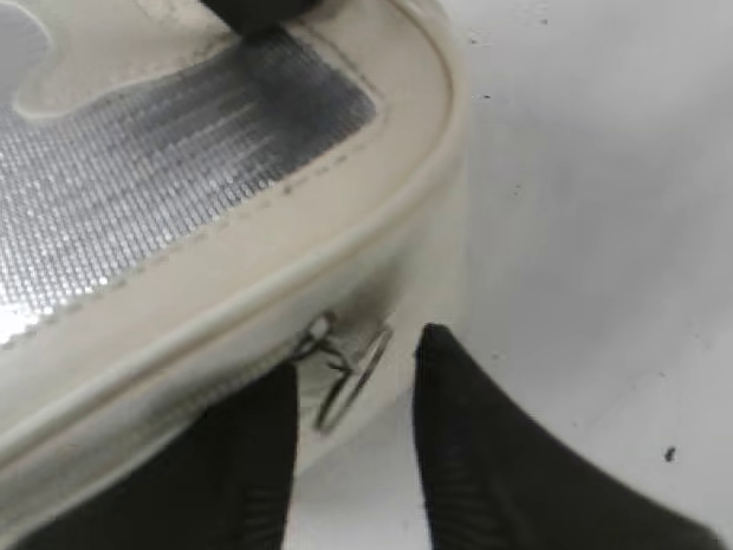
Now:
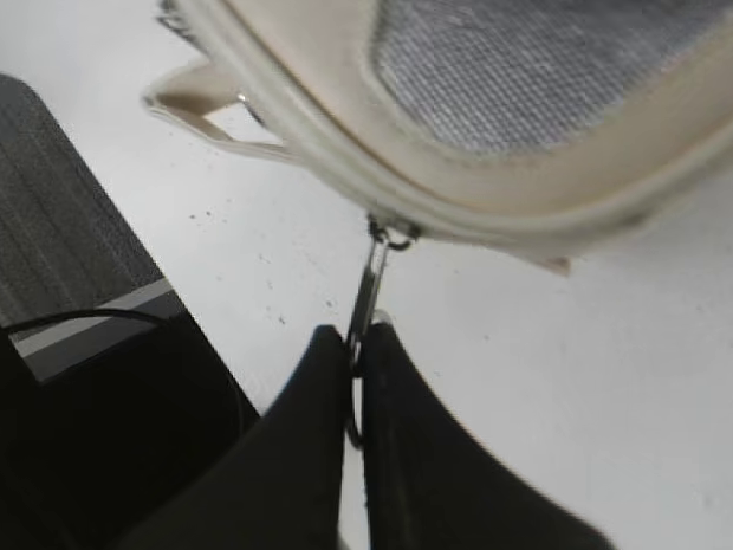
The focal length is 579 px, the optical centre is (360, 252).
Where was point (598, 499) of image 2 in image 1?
out of view
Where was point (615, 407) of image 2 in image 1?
out of view
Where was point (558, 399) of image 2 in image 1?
out of view
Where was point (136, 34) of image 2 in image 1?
out of view
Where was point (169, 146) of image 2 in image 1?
out of view
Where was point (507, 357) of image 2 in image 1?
out of view
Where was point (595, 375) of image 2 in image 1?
out of view
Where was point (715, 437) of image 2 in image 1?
out of view
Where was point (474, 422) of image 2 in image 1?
out of view
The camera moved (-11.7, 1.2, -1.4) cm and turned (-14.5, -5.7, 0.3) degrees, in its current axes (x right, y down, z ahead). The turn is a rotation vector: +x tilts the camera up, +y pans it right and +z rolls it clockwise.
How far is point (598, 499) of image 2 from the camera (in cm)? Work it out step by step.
Match in image 1: out of view, so can't triangulate
Depth ≈ 22.0 cm
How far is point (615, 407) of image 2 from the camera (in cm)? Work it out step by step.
Match in image 1: out of view, so can't triangulate
Depth ≈ 21.9 cm
